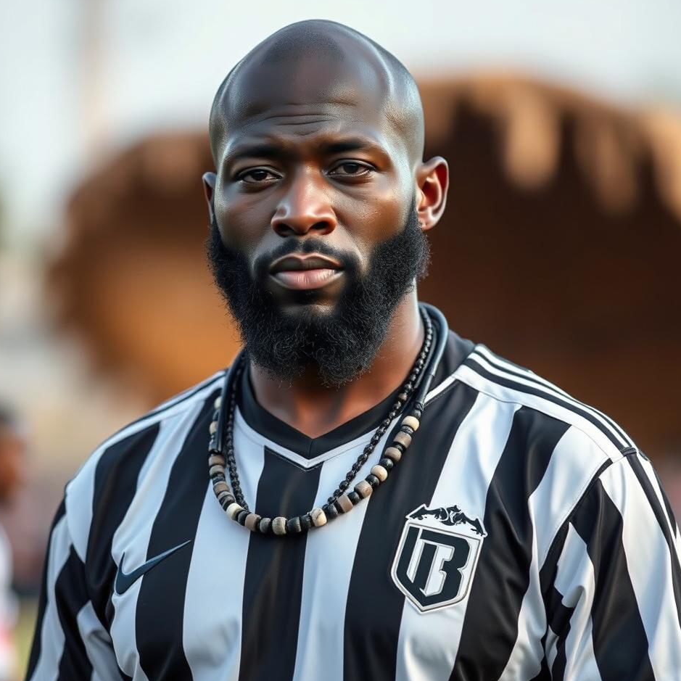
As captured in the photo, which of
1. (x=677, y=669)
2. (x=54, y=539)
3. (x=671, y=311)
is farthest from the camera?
(x=671, y=311)

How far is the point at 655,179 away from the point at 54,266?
4.24m

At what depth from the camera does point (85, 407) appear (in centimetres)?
3732

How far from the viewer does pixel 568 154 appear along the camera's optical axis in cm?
1126

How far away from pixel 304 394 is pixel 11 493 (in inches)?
267

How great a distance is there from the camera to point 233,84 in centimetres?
453

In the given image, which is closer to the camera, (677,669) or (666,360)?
(677,669)

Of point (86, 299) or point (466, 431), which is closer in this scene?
point (466, 431)

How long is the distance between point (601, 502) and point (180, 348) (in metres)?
11.2

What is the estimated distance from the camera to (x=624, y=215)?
39.9ft

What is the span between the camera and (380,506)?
13.5 feet

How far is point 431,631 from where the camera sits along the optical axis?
12.4 ft

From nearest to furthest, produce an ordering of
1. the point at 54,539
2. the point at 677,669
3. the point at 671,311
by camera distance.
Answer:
the point at 677,669 < the point at 54,539 < the point at 671,311

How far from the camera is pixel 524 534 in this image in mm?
3894

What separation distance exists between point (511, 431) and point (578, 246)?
30.5ft

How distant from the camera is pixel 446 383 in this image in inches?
176

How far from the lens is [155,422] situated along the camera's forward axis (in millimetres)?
4869

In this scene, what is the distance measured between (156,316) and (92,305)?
43 centimetres

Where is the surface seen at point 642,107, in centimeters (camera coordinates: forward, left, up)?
(1069, -140, 108)

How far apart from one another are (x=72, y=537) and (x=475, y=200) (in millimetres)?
8637

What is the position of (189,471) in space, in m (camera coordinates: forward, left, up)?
(4.58, 0.30, -0.26)

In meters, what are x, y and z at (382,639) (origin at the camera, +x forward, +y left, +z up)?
(3.81, -0.07, -0.49)

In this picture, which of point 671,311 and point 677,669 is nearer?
point 677,669
